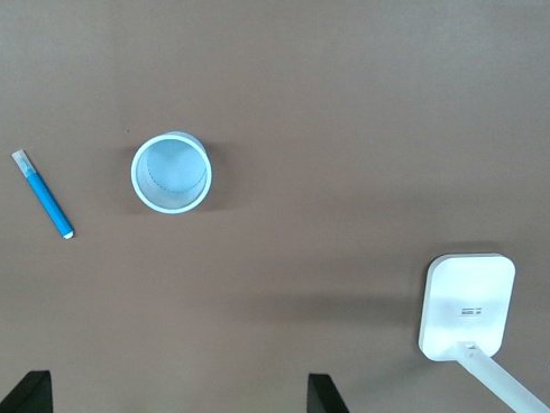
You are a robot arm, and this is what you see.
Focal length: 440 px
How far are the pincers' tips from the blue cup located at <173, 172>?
It measures 43 cm.
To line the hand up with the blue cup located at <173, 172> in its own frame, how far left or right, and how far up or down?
It's 4 cm left and 8 cm up.
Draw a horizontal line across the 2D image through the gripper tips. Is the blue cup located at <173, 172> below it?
No.
